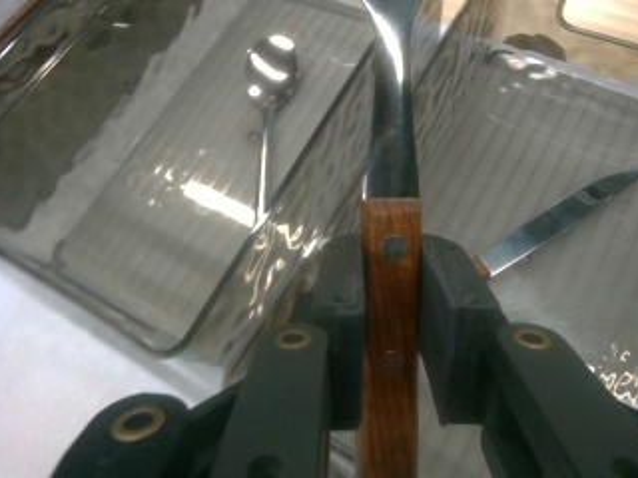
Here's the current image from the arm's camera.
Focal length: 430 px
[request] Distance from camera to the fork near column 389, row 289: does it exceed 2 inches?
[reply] yes
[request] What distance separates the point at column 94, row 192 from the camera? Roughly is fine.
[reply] 12 inches
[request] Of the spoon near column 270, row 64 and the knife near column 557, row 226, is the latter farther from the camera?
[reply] no
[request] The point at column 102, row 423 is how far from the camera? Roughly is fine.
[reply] 2 inches
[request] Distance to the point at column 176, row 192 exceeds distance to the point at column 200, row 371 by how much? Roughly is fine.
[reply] 2 inches
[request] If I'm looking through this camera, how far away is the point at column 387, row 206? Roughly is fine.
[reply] 3 inches
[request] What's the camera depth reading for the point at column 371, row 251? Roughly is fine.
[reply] 3 inches
